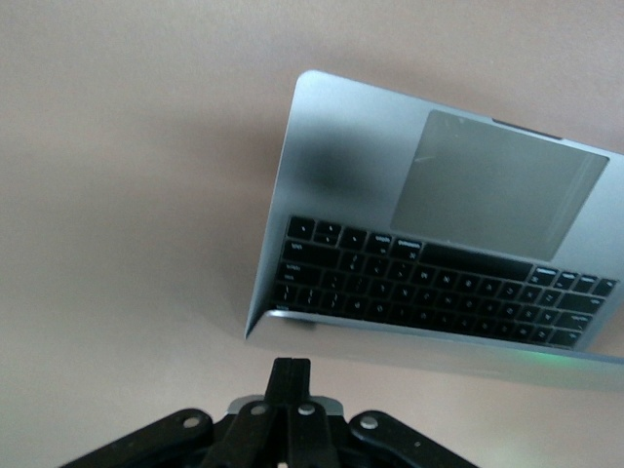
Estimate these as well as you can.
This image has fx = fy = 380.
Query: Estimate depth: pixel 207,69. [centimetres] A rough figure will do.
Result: 22 cm.
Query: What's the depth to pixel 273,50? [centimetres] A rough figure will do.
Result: 22 cm.
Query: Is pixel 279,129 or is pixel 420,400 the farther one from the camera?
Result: Pixel 420,400.
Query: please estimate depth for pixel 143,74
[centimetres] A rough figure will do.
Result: 22 cm.
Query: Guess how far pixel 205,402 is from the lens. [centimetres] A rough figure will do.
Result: 34 cm.
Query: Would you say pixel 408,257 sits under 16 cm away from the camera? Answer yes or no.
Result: No.
